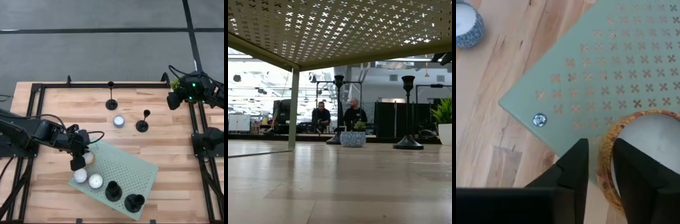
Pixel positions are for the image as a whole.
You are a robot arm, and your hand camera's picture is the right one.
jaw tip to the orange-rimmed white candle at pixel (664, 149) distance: 41 mm
